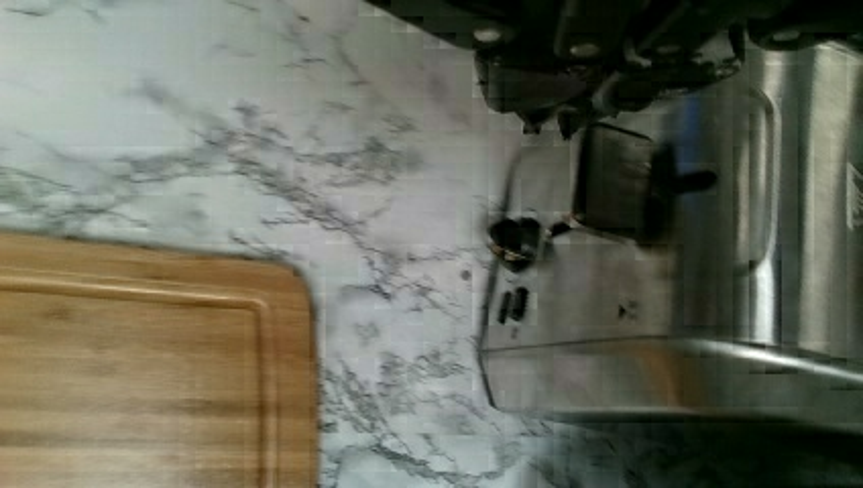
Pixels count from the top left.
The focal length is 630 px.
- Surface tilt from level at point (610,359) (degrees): 84°
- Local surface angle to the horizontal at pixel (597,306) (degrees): 87°
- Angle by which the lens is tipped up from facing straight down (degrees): 21°
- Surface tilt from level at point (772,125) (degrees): 25°
